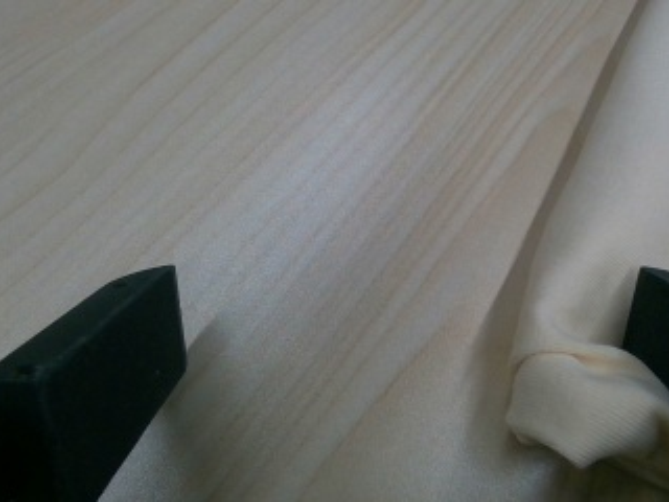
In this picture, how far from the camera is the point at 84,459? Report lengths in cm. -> about 6.3 centimetres
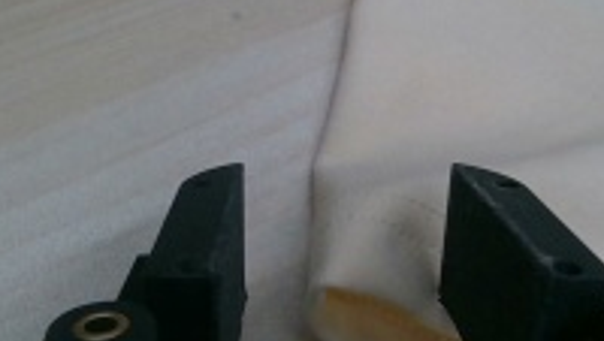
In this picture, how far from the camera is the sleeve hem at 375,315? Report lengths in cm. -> about 12.0 centimetres
